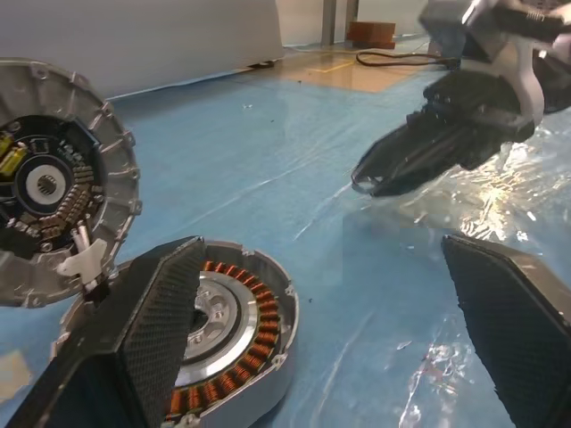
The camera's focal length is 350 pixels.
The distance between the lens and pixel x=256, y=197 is 289 mm.
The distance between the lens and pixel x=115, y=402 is 61 mm.
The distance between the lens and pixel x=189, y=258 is 93 mm.
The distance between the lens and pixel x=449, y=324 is 181 mm.
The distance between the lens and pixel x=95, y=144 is 153 mm.
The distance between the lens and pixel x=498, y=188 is 299 mm.
